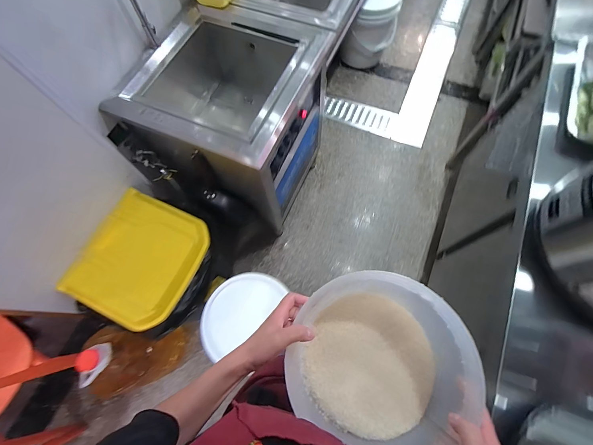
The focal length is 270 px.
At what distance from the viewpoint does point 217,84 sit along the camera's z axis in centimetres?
122.9

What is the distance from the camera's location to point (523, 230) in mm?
690

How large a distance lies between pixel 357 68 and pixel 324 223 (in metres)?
1.197

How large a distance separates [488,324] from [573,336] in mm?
153

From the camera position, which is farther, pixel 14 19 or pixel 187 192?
pixel 187 192

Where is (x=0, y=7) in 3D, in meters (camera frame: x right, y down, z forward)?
(-0.630, -0.457, 0.578)

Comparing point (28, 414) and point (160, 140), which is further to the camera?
point (28, 414)

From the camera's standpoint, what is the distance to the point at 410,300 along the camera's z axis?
1.675ft

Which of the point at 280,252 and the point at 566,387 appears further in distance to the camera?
the point at 280,252

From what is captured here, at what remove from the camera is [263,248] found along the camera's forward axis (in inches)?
58.99

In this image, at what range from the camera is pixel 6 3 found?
0.588 m

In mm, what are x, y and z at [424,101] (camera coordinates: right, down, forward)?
(861, -815, 1848)

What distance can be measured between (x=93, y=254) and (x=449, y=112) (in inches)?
82.92

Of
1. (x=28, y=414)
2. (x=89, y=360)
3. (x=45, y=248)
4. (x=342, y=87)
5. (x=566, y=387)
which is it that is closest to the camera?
(x=566, y=387)

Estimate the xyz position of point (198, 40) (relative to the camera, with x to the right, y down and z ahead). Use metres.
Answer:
(-0.383, -0.704, 1.056)

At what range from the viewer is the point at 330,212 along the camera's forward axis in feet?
5.152

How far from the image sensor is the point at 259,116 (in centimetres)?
86.0

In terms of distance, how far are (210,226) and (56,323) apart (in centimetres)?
100.2

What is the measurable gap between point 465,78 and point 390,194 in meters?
1.117

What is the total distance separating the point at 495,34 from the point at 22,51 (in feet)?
7.738

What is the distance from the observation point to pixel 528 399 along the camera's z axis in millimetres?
551

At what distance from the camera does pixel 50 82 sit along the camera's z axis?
2.305 feet

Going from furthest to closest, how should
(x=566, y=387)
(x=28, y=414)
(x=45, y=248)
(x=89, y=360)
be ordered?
1. (x=28, y=414)
2. (x=45, y=248)
3. (x=89, y=360)
4. (x=566, y=387)
